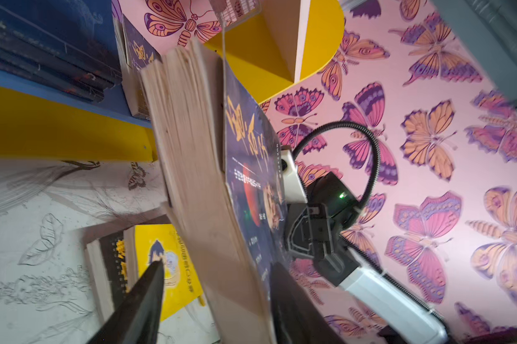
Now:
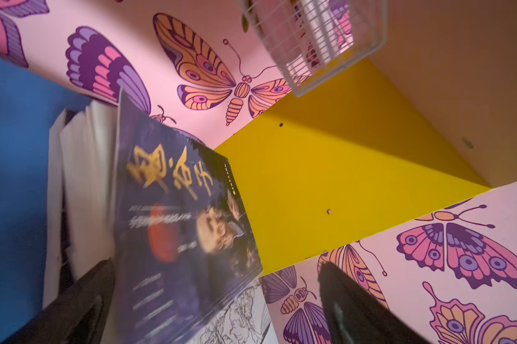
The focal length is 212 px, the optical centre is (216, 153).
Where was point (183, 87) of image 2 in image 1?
[148, 15]
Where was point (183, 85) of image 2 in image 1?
[149, 13]
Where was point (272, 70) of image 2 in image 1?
[211, 13]
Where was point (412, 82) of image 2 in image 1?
[273, 32]
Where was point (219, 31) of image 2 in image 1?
out of view
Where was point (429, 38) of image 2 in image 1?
[272, 13]
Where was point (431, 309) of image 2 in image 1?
hidden
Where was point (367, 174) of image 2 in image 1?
[254, 79]
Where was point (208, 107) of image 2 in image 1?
[165, 34]
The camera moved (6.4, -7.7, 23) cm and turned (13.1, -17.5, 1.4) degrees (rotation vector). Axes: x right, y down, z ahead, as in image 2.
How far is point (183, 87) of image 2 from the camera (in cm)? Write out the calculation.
Match in image 1: (148, 15)
Lens distortion: small, but non-square pixels can throw off triangulation
Depth by eye ≈ 39.3 cm
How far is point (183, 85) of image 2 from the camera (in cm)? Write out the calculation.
Match in image 1: (149, 13)
Lens distortion: small, but non-square pixels can throw off triangulation
Depth by eye ≈ 39.0 cm
